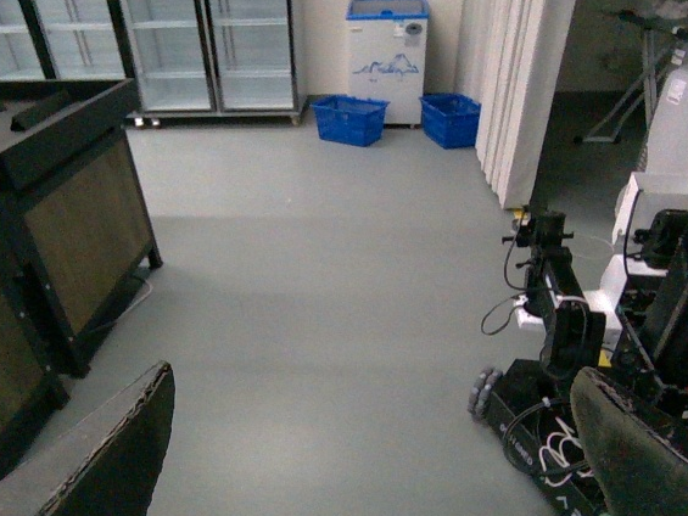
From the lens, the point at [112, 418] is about 7.8 cm away.
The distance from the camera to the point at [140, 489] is 8.3 cm.
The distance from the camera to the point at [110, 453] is 7.3 cm.
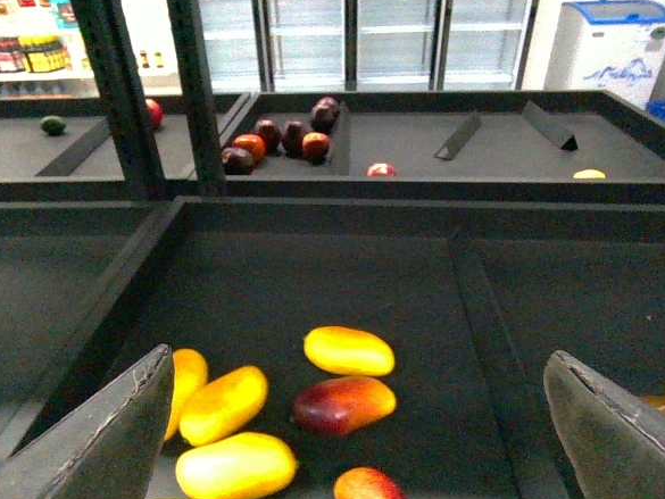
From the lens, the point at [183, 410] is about 49.2 cm away.
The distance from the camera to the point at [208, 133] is 85.6 cm.
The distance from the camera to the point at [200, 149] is 87.7 cm.
